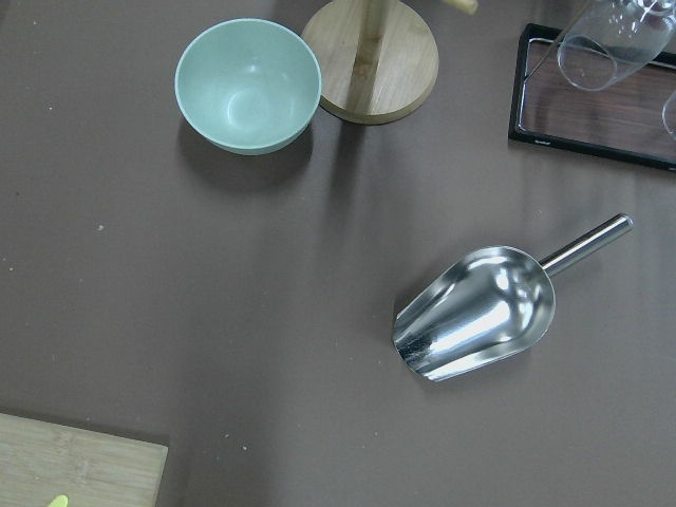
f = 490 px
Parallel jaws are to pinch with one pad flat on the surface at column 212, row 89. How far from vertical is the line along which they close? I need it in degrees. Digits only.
46
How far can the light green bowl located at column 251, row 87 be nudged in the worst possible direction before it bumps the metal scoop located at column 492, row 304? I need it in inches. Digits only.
7.1
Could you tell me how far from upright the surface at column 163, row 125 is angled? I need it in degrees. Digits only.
90
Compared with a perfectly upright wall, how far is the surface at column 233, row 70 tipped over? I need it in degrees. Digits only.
49
